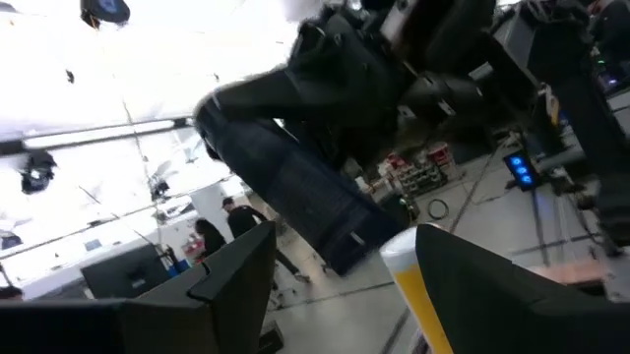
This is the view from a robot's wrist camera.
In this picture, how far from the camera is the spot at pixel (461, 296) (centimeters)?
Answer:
7.9 centimeters
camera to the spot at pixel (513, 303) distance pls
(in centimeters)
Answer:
6.1 centimeters
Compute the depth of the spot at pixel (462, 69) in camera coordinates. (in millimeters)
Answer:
179 millimeters
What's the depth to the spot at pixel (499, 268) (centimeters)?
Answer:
7.1 centimeters
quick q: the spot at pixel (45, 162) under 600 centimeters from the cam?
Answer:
Yes
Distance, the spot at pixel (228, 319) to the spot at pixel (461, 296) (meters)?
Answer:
0.056 meters
